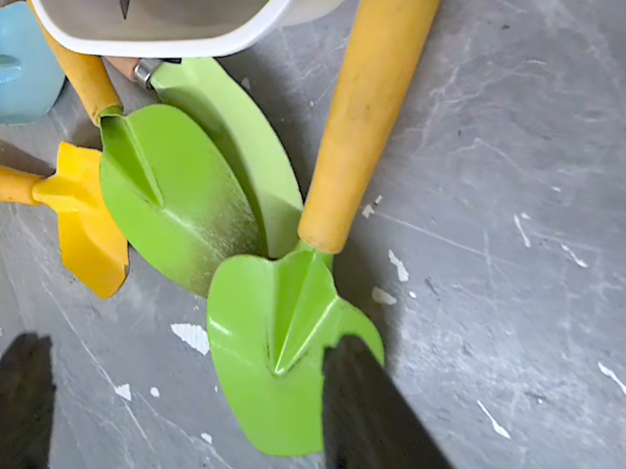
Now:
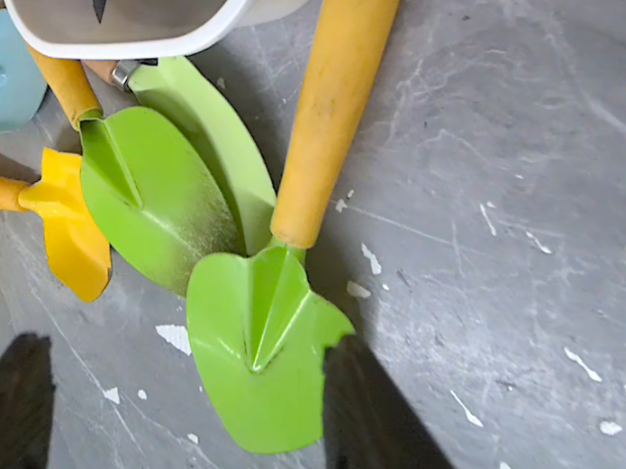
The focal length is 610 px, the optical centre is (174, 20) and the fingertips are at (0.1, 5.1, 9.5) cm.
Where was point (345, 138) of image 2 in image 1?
[377, 144]
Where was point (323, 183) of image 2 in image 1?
[353, 189]
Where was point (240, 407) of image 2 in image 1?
[258, 409]
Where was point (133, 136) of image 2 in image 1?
[155, 134]
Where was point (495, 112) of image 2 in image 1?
[533, 124]
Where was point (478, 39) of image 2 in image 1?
[518, 48]
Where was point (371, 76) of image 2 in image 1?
[406, 82]
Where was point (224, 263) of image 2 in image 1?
[249, 265]
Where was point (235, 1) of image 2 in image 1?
[275, 4]
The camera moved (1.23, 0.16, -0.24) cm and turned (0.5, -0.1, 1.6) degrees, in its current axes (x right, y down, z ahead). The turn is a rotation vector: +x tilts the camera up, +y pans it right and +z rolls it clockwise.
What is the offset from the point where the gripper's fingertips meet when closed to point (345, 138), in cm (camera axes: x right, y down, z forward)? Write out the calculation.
Same point in image 1: (377, 144)
Lens distortion: small
Corrected for the turn = (377, 144) rotated by (-0.5, 0.1, -1.6) degrees = (382, 144)
Shift in x = 382 - 345 = 37 px
Pixels from centre = 382 - 174 = 208 px
Depth = (focal length * move right - pixels from centre * move ahead) / shift = (610 * 1.23 - 208 * (-0.24)) / 37 = (750.3 - (-49.92)) / 37 = 800.22 / 37 = 21.6 cm
Right of the camera: about 6.0 cm
Down from the camera: about 3.9 cm
From the fingertips = (right, down, depth) - fingertips = (6.0, 3.9, 21.6) - (0.1, 5.1, 9.5) = (5.9, -1.2, 12.1) cm
Would the fingertips close on that exact spot? no
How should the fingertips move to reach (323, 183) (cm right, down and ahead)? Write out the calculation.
Same point in image 1: (353, 189)
Lens distortion: small
Corrected for the turn = (353, 189) rotated by (-0.5, 0.1, -1.6) degrees = (359, 190)
Shift in x = 359 - 323 = 36 px
Pixels from centre = 359 - 174 = 185 px
Depth = (focal length * move right - pixels from centre * move ahead) / shift = (610 * 1.23 - 185 * (-0.24)) / 36 = (750.3 - (-44.4)) / 36 = 794.7 / 36 = 22.1 cm
Right of the camera: about 5.4 cm
Down from the camera: about 5.5 cm
From the fingertips = (right, down, depth) - fingertips = (5.4, 5.5, 22.1) - (0.1, 5.1, 9.5) = (5.3, 0.4, 12.6) cm
Would the fingertips close on that exact spot? no
